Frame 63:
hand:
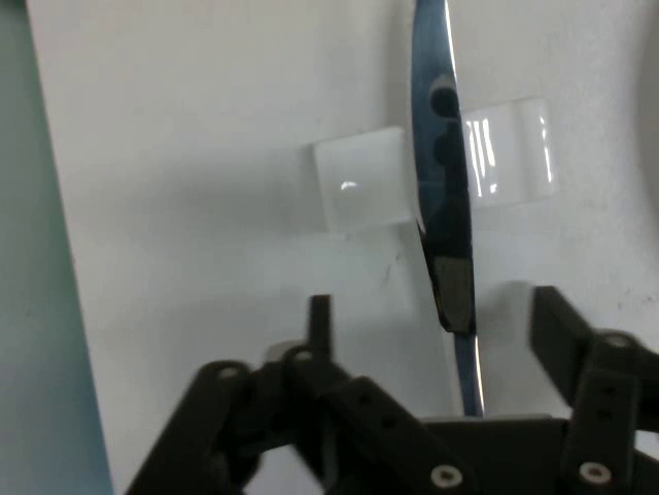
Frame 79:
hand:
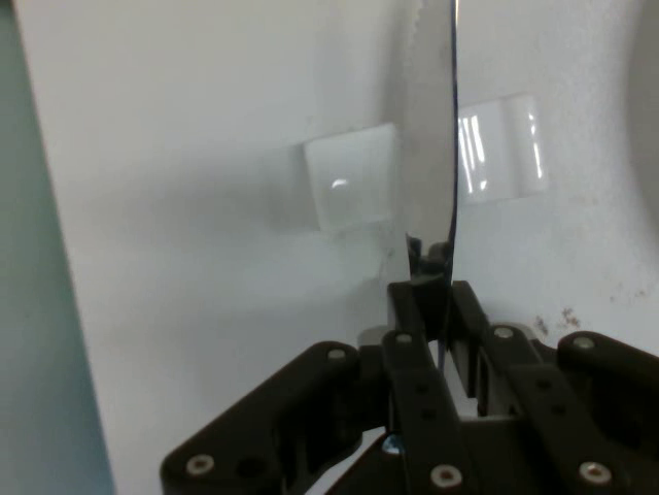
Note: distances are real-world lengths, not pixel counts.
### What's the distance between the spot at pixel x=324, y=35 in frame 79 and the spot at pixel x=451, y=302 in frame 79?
approx 101 mm

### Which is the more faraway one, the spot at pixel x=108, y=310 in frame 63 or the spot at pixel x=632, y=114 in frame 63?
The spot at pixel x=108, y=310 in frame 63 is deeper.

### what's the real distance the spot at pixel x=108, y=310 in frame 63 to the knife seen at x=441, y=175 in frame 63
140 mm or so.

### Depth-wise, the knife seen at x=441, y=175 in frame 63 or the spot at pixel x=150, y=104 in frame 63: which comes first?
The knife seen at x=441, y=175 in frame 63 is the nearer one.

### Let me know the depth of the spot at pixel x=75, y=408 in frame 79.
I'd say 359 mm.

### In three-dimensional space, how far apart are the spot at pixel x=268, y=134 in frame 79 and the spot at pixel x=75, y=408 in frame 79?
227 mm or so.

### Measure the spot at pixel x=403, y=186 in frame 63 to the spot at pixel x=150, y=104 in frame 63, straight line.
Straight line: 99 mm.

